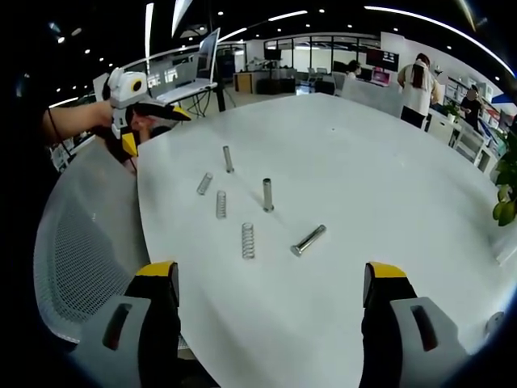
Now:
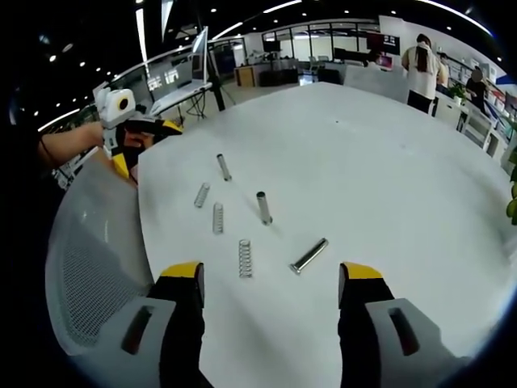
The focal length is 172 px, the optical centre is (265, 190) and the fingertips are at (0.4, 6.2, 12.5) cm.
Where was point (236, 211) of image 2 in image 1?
[238, 199]
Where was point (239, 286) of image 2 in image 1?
[242, 266]
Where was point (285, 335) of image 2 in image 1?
[287, 313]
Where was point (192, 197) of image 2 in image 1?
[195, 185]
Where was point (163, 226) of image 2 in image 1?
[164, 211]
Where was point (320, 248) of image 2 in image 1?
[319, 233]
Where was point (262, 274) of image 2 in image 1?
[264, 255]
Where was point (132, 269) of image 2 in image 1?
[125, 254]
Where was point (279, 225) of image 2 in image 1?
[280, 212]
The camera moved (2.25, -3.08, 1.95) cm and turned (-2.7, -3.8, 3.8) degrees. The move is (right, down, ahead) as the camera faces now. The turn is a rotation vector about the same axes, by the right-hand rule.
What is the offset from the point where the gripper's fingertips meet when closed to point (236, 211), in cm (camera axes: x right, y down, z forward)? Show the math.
Same point in image 1: (238, 199)
Lens distortion: small
With the camera's turn undone = (238, 199) rotated by (2.7, 3.8, -3.8) degrees = (250, 192)
Disparity in y = 192 - 211 = -19 px
Pixels from centre = 192 - 190 = 2 px
Depth = (focal length * move down - pixels from centre * move ahead) / disparity = (172 * (-3.08) - 2 * 1.95) / (-19) = (-529.76 - 3.9) / (-19) = -533.66 / (-19) = 28.1 cm
Right of the camera: about -4.9 cm
Down from the camera: about 3.4 cm
Offset = (right, down, depth) - fingertips = (-4.9, 3.4, 28.1) - (0.4, 6.2, 12.5) = (-5.3, -2.8, 15.6) cm
Is that point where the fingertips would close? no
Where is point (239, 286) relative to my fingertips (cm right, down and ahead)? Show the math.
Same point in image 1: (242, 266)
Lens distortion: too large to triangulate
Depth: about 18.8 cm
Right of the camera: about -3.3 cm
Down from the camera: about 11.9 cm
Offset = (right, down, depth) - fingertips = (-3.3, 11.9, 18.8) - (0.4, 6.2, 12.5) = (-3.7, 5.7, 6.3) cm
Is that point where the fingertips would close? no
